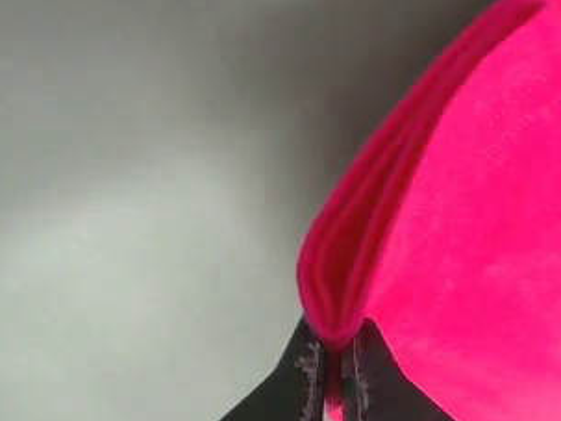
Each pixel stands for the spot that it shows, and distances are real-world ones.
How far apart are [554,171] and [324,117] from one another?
0.236ft

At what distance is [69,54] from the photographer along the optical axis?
0.615 feet

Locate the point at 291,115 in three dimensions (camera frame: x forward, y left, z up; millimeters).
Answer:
(212, -4, 27)

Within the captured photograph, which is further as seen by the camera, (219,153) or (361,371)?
(219,153)

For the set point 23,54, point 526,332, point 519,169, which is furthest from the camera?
point 526,332

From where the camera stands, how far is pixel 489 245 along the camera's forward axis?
0.21 meters

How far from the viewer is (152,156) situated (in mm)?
206

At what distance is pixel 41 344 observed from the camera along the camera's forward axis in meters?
0.22

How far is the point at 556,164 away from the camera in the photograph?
0.21 metres

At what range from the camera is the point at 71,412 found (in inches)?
9.31

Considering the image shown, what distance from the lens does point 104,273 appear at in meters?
0.22

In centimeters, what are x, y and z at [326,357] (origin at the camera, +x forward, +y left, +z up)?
(11.6, -0.8, -2.3)

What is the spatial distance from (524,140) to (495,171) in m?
0.01

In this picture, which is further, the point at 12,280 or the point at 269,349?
the point at 269,349

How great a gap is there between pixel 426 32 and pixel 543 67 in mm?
35

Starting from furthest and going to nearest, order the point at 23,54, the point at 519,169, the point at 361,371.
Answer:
the point at 519,169
the point at 23,54
the point at 361,371

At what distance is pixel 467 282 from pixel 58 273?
120mm

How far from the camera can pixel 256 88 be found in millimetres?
205

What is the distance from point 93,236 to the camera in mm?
211

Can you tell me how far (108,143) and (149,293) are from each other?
0.164ft

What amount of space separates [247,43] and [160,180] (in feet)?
0.15

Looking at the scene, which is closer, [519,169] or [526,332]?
[519,169]

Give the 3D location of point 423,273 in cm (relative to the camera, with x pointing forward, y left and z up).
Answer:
(20.8, -4.1, -1.8)
